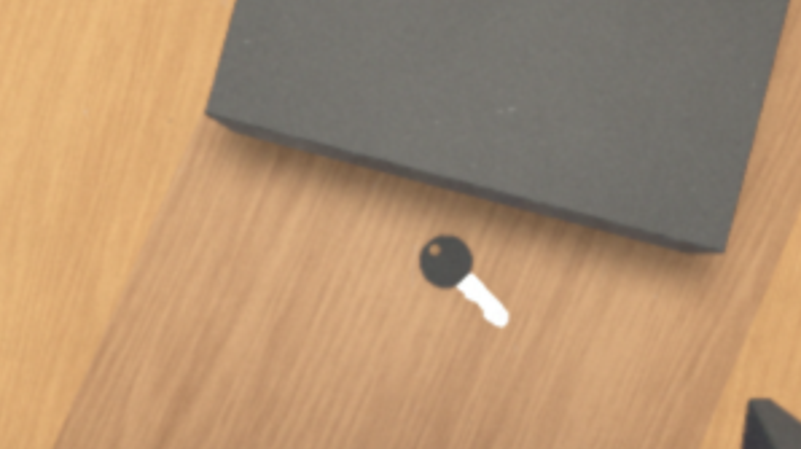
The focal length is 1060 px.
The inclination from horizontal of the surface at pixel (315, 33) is 0 deg.
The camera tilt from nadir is 3 deg.
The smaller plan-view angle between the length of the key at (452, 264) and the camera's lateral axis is 38 deg.
